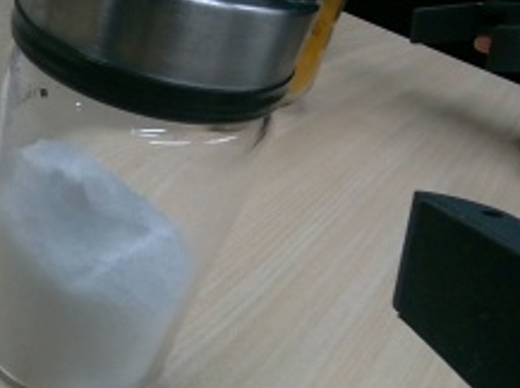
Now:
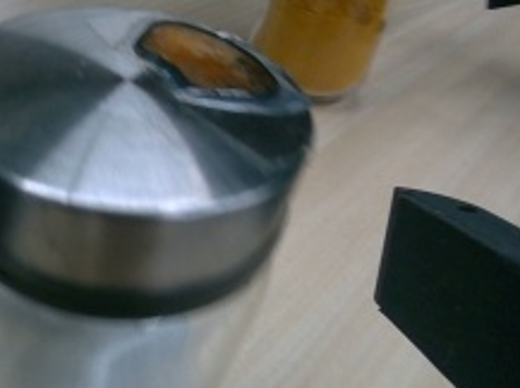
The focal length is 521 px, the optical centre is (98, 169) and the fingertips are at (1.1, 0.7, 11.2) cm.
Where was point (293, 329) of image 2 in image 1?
[257, 271]
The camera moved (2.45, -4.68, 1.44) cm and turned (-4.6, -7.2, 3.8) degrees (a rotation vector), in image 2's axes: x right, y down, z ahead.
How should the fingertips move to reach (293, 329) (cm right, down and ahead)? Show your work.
In image 1: (257, 271)
Lens distortion: small
Without the rotation = (257, 271) rotated by (4.6, 7.2, -3.8) degrees = (335, 219)
Disparity in y = 219 − 329 = -110 px
Pixels from centre = 219 − 169 = 50 px
Depth = (focal length × move down − pixels from centre × move ahead) / disparity = (521 × (-4.68) − 50 × 1.44) / (-110) = (-2438.28 − 72) / (-110) = -2510.28 / (-110) = 22.8 cm
Right of the camera = (x − centre x) × depth / focal length = (293 − 98) × 22.8 / 521 = 8.5 cm
Down from the camera = (y − centre y) × depth / focal length = (329 − 169) × 22.8 / 521 = 7.0 cm
Offset = (right, down, depth) − fingertips = (8.5, 7.0, 22.8) − (1.1, 0.7, 11.2) = (7.4, 6.3, 11.6) cm
Between the fingers? no
